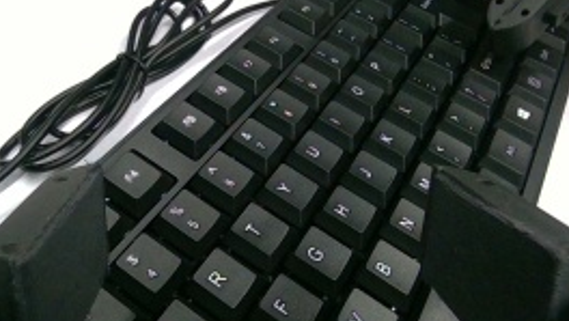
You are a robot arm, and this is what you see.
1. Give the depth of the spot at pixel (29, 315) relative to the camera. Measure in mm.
61 millimetres.
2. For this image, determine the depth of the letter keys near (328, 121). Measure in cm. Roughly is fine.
17 centimetres.
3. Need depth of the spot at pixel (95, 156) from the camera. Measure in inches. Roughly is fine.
7 inches.
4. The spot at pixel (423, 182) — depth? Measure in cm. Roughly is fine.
17 centimetres.
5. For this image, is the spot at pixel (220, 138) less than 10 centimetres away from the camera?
No.
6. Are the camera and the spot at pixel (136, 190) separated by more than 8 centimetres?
Yes.
